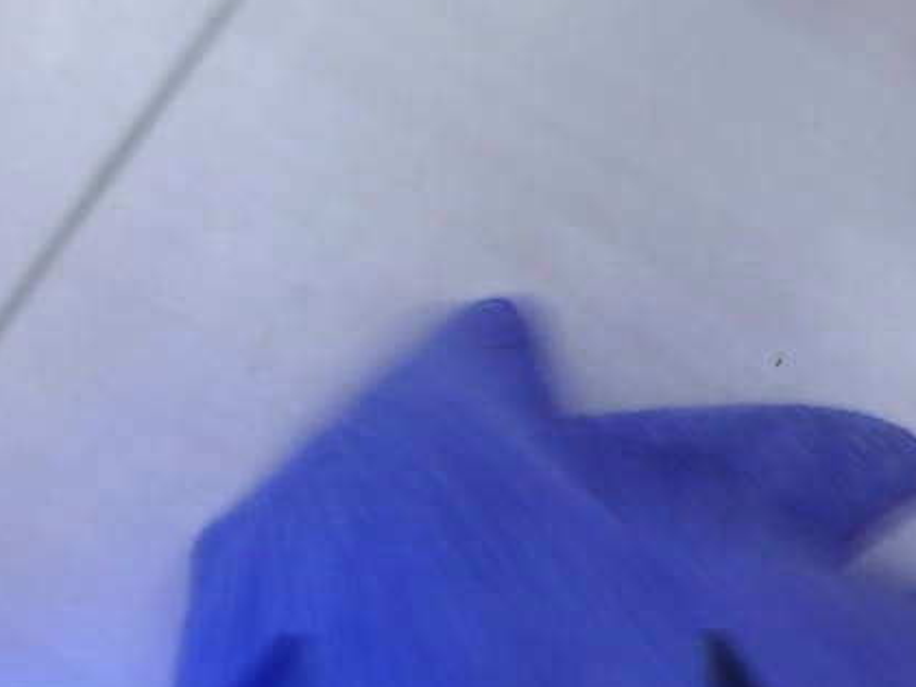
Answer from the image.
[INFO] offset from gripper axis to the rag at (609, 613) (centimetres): right 0.9, down 9.2
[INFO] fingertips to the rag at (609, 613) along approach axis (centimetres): 7.7
